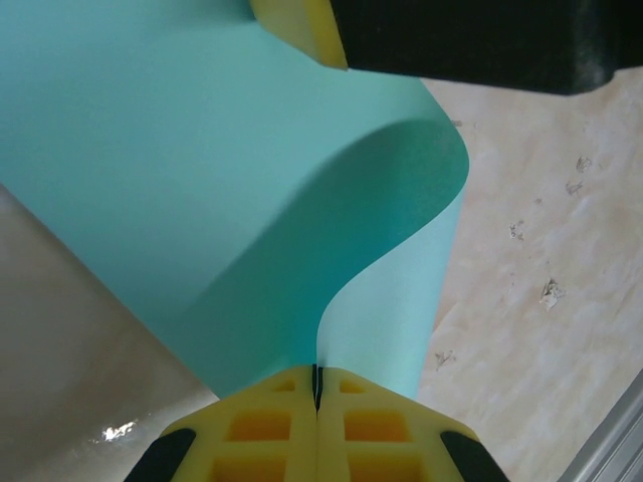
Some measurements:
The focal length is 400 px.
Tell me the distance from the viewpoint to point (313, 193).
10 centimeters.
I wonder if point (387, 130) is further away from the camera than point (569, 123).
Nope.
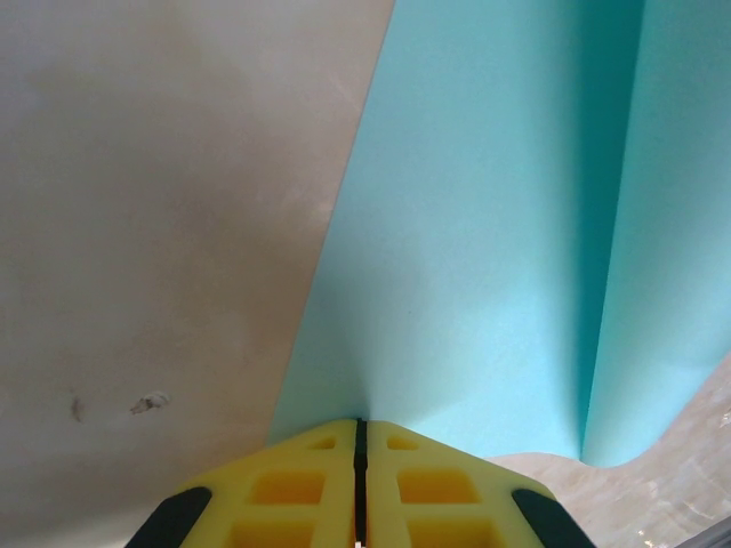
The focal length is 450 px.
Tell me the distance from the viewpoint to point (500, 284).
9 centimeters.
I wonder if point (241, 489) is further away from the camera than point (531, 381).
Nope.
